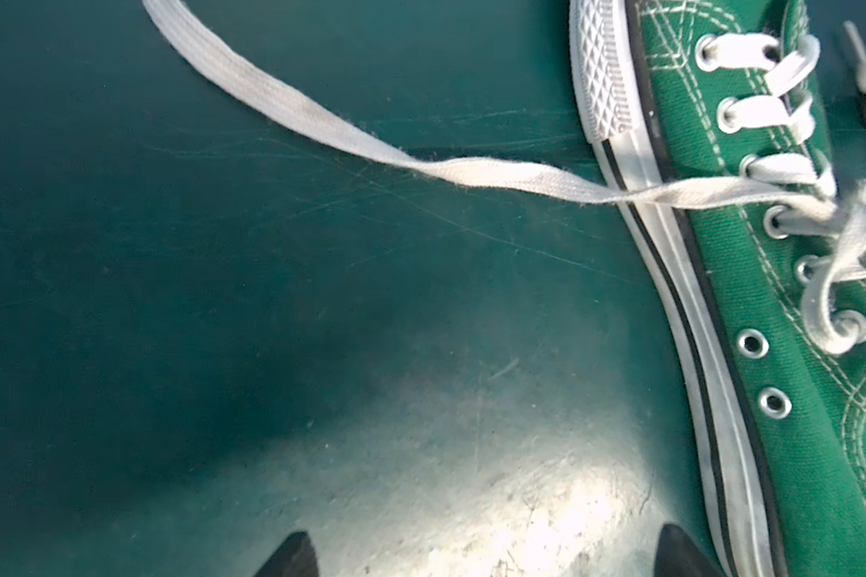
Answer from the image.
Query: Say someone nudges the ribbed white sole seen at 604,75 straight toward the middle of the picture. Would it slide right or left?
Result: Left
Query: With the camera turned upside down around its lens axis, which side of the ribbed white sole seen at 604,75 would the small green canvas sneaker seen at 791,278 be on, right or left?
Result: Left
